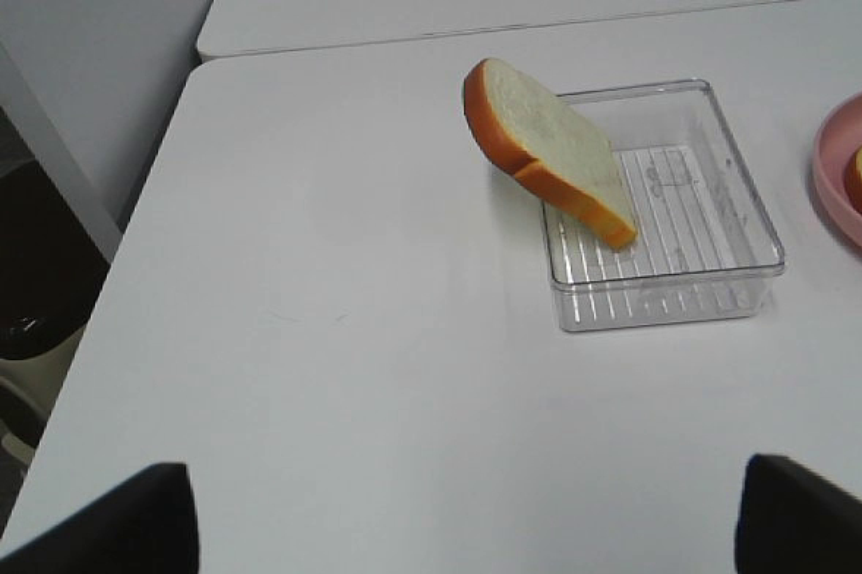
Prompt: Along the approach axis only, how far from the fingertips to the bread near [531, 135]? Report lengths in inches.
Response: Approx. 13.8 in

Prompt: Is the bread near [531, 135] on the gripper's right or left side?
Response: Right

